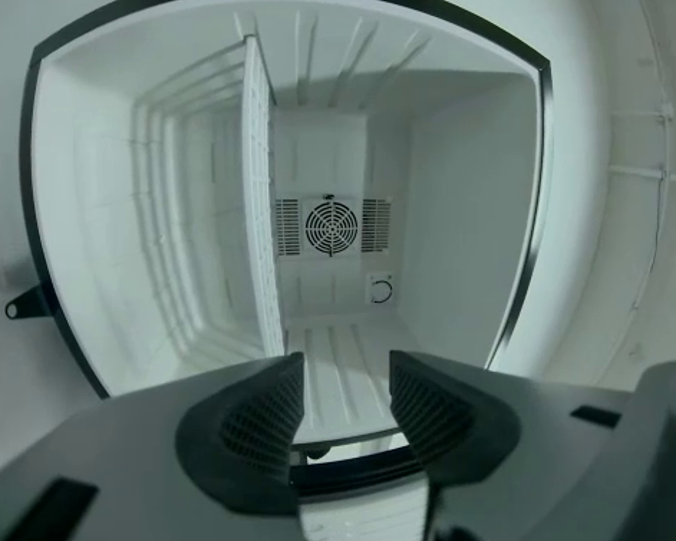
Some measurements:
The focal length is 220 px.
Tell me if pixel (187, 91) is nearer to the camera than 0.089m. Answer in JSON.
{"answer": false}
Let me know the depth of the fridge seen at (462, 210). I need it in meters. A rough figure will do. Answer in JSON.
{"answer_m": 0.22}
Distance between the fridge seen at (462, 210) and pixel (294, 157) please
I need it in meters. A rough figure will do. Answer in JSON.
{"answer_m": 0.24}
Which has the larger depth value, pixel (477, 373) or pixel (325, 116)? Answer in JSON.
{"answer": "pixel (325, 116)"}
How far back from the lens is pixel (257, 177)? I need it in meters. A rough figure will do. Answer in JSON.
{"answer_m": 0.16}
Estimate depth: pixel (345, 244). I need it in meters. A rough figure will do. Answer in JSON.
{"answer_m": 0.35}
Depth check: is pixel (485, 227) in front of pixel (294, 157) from the camera's point of view? Answer in JSON.
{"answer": true}
